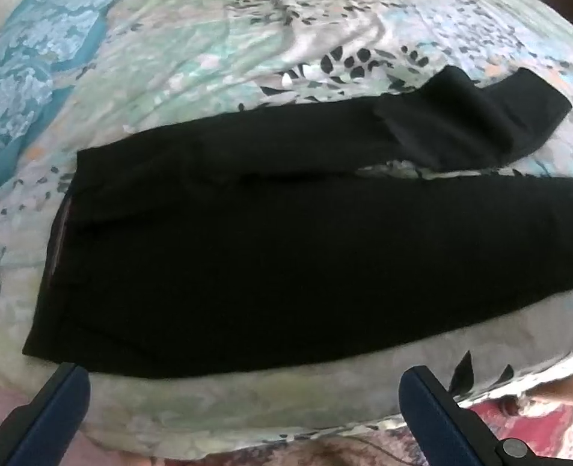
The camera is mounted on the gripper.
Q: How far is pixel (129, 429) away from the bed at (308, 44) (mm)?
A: 708
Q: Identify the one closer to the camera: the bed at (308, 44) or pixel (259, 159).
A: pixel (259, 159)
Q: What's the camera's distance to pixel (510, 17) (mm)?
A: 742
